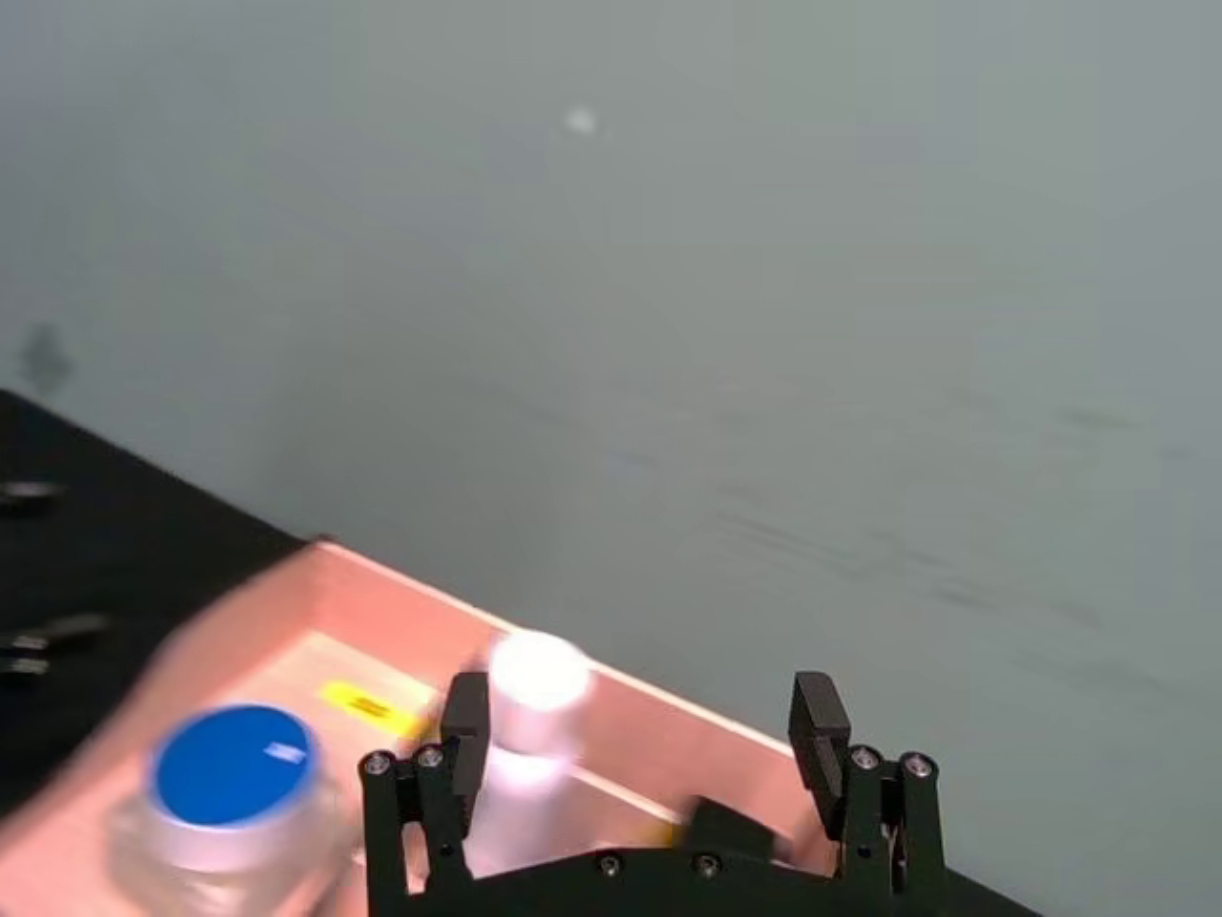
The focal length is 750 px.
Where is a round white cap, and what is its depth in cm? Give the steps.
Pixel: (541, 679)
Opposite edges: (541, 633), (541, 753)
Size in pixels = 753 - 633 = 120 px
Physical size ≈ 4.0 cm
Distance from the camera = focal length * physical size / size in pixels = 750 * 4.0 / 120 = 25.0 cm
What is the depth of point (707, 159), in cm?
41.7
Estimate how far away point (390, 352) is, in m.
0.54
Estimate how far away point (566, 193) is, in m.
0.45
